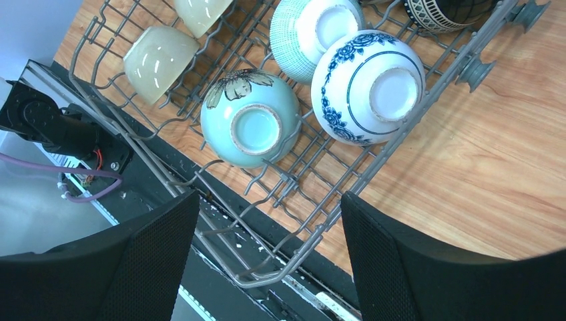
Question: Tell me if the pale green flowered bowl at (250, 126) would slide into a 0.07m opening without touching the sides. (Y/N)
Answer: N.

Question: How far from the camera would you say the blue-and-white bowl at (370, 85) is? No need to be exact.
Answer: Around 25cm.

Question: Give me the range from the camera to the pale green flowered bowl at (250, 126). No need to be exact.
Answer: Around 29cm.

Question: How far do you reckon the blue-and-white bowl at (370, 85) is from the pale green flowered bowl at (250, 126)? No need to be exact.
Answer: Around 12cm.

